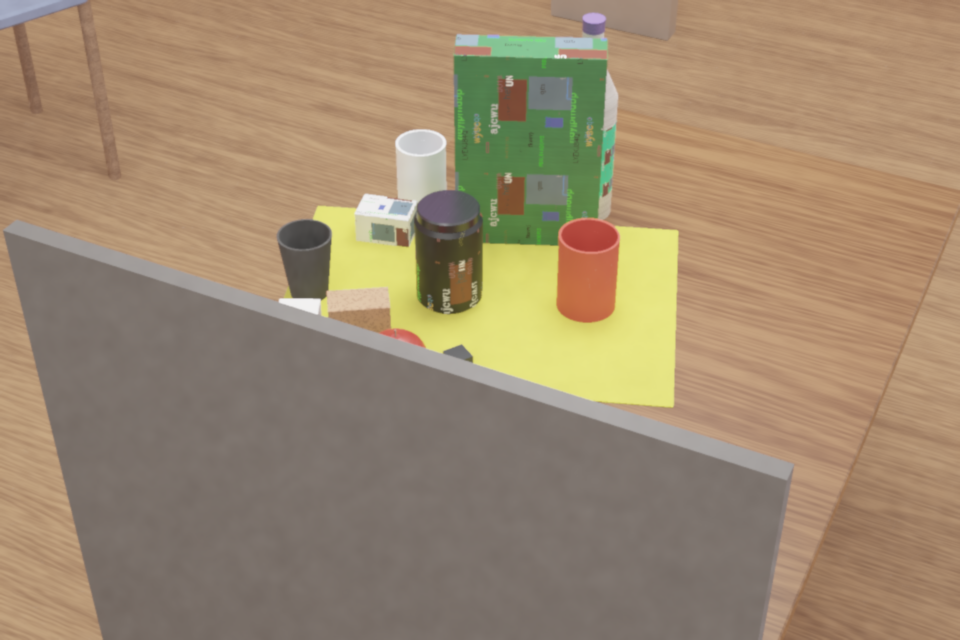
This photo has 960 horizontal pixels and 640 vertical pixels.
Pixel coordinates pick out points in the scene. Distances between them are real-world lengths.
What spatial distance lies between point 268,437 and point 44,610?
3.588 feet

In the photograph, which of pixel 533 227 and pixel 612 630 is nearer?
pixel 612 630

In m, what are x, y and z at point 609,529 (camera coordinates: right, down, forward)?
(0.110, 0.178, 1.245)

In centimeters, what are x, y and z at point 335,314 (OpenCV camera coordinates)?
(-18.1, -0.7, 183.3)

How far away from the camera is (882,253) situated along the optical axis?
6.654ft

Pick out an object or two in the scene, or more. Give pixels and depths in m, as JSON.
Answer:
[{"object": "mug", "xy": [420, 164], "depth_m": 2.050}]

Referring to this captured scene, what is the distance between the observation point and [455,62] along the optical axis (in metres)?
1.870

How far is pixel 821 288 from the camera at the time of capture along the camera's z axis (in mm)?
1965

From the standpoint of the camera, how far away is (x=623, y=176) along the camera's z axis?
2.183 m

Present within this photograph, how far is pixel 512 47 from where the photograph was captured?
6.168 feet

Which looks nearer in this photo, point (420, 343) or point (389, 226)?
point (420, 343)

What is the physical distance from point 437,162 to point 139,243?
1222mm

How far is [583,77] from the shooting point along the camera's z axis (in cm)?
187.3

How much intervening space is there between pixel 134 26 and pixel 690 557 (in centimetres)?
302.3

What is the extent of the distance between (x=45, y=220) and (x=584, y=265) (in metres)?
1.694

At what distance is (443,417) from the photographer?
49.54 inches

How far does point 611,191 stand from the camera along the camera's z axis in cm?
208.6

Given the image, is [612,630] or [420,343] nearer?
[612,630]
